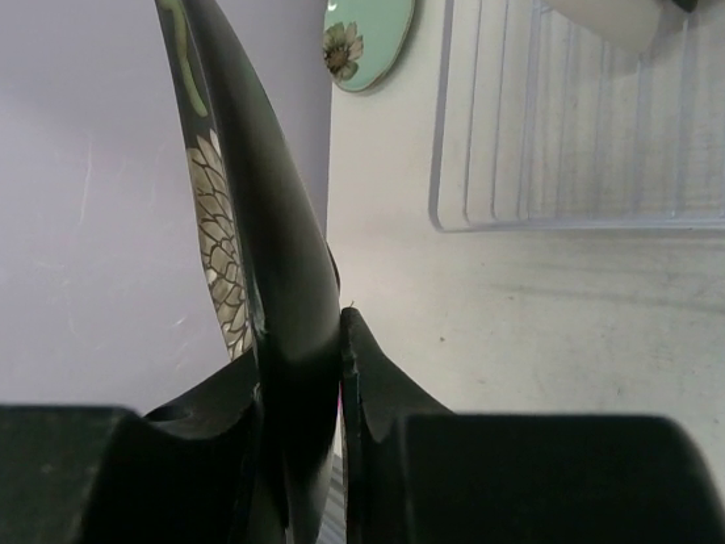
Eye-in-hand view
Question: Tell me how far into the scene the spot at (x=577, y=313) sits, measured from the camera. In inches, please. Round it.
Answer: Depth: 18 inches.

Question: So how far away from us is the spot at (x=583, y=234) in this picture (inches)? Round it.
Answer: The depth is 17 inches.

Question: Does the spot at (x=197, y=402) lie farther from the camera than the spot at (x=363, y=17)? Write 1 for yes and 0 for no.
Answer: 0

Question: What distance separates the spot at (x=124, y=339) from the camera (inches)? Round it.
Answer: 26 inches from the camera.

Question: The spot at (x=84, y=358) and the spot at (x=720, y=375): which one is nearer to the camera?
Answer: The spot at (x=720, y=375) is closer.

